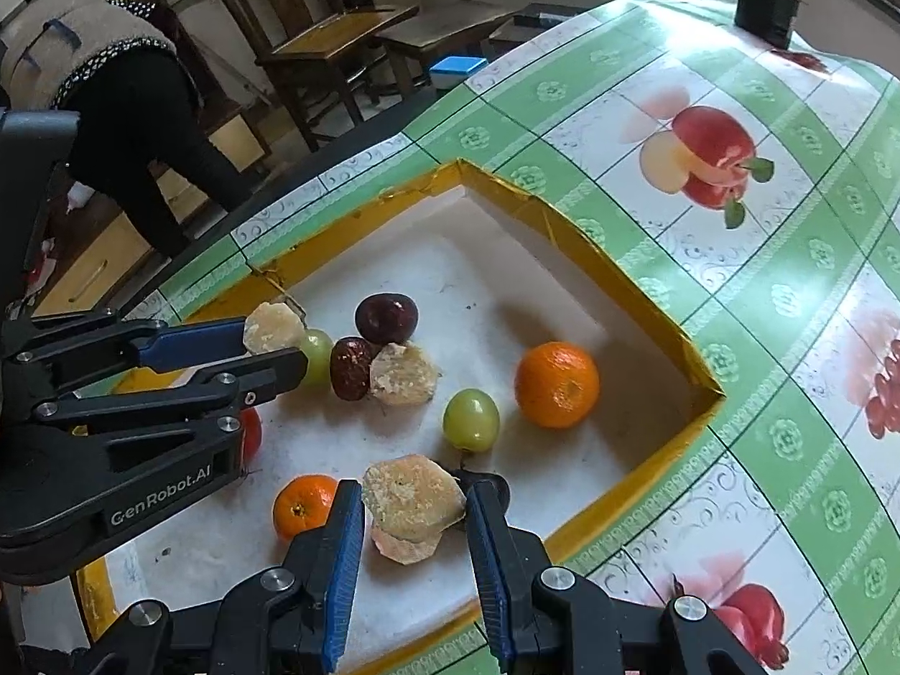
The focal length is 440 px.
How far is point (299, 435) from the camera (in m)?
0.219
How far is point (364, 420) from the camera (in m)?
0.213
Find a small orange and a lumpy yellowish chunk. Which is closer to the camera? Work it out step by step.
Small orange: pixel (303, 505), depth ≈ 17.4 cm
Lumpy yellowish chunk: pixel (411, 500), depth ≈ 11.4 cm
Comparison: 11.4 < 17.4
Closer to the camera: lumpy yellowish chunk
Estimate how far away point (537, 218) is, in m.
0.193
